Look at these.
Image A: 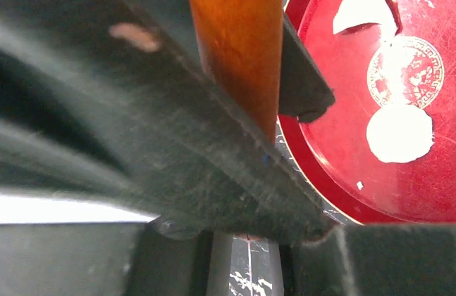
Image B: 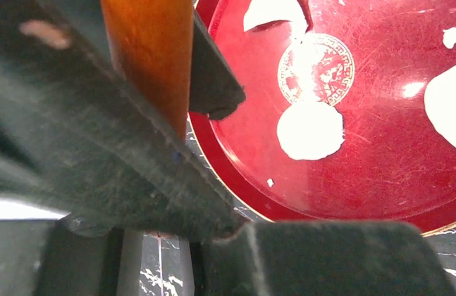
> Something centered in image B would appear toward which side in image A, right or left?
Right
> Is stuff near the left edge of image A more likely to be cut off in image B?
Yes
